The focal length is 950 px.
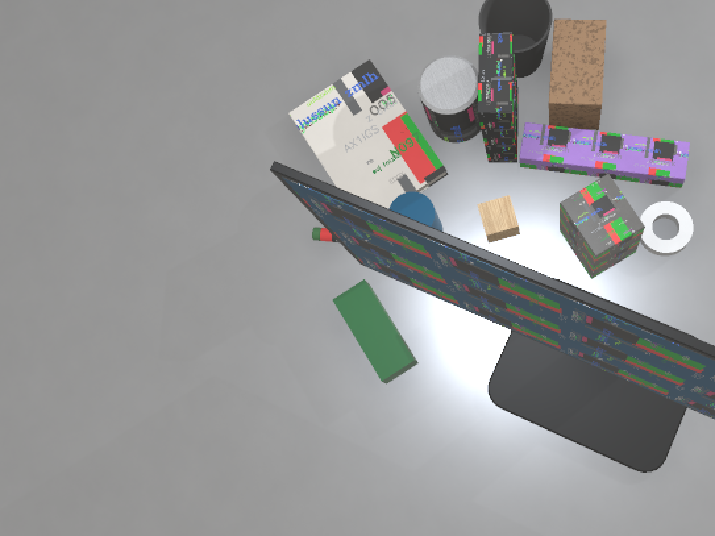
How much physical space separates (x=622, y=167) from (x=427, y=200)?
0.780 feet

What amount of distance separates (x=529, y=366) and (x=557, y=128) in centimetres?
29.1

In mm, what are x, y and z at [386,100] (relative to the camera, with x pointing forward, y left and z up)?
(1213, -37, 215)

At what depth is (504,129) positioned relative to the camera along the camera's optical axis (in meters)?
1.065

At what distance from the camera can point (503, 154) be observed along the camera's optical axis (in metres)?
1.151

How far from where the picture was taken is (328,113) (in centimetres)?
122.5

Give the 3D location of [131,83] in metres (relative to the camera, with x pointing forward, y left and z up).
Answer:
(1.312, 0.310, 0.253)

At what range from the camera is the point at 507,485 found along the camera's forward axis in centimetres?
110.1

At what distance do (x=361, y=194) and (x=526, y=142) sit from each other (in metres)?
0.215

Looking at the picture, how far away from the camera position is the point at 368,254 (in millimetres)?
980

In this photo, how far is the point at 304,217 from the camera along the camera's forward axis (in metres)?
1.220

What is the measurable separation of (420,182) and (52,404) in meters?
0.551

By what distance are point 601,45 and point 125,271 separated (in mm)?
666

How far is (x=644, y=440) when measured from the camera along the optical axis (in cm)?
107.0

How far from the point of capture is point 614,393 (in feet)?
3.569

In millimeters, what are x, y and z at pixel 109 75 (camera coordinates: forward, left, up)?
(1321, 341, 265)

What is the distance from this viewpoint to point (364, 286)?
1.149m
